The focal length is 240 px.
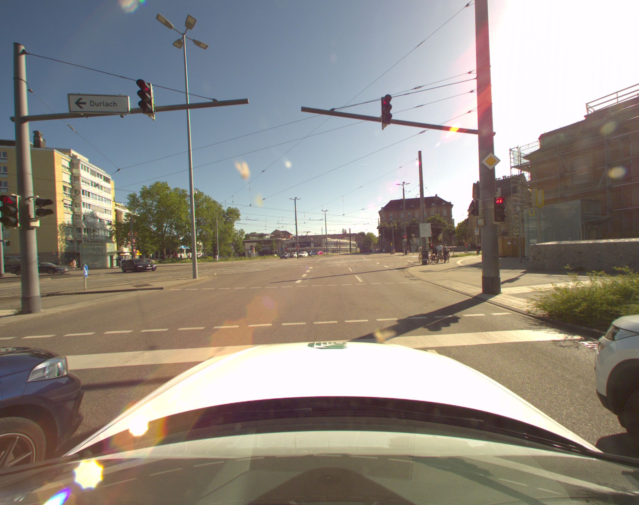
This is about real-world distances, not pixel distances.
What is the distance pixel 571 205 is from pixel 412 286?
16413mm

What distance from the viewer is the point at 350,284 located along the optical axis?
11.1 meters

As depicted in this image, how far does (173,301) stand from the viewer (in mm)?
7928

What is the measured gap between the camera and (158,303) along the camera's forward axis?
7583mm

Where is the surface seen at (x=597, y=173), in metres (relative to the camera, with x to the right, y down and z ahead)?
(25.41, -7.13, 22.22)

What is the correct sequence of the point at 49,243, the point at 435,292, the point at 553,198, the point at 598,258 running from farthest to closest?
1. the point at 49,243
2. the point at 553,198
3. the point at 598,258
4. the point at 435,292

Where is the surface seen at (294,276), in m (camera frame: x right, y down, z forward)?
(-1.92, 1.60, 15.40)

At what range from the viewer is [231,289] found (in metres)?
10.3

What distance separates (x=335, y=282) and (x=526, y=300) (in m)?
7.24

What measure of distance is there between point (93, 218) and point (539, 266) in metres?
77.1

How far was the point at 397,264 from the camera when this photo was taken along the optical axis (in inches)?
894

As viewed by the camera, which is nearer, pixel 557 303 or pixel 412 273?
pixel 557 303

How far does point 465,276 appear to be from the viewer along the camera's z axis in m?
12.3

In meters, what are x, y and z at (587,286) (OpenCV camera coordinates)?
(5.32, 0.71, 4.83)

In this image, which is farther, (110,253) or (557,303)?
(110,253)

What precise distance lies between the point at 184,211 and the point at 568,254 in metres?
63.8

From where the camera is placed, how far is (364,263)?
25.1 meters

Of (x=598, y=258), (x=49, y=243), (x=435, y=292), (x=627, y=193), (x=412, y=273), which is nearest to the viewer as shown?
(x=435, y=292)

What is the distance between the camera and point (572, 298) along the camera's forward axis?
16.1 feet

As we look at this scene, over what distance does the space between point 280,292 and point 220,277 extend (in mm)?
7741

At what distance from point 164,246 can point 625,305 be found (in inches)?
2942

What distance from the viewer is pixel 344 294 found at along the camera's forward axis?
8472 millimetres

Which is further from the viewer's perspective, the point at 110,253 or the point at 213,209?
the point at 213,209
